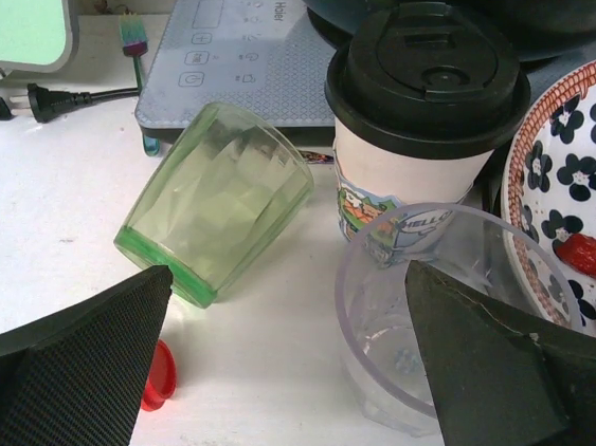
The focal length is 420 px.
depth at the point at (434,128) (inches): 6.4
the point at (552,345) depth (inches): 3.0
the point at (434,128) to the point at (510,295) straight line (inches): 3.0
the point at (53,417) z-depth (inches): 3.0
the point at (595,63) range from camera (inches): 8.9
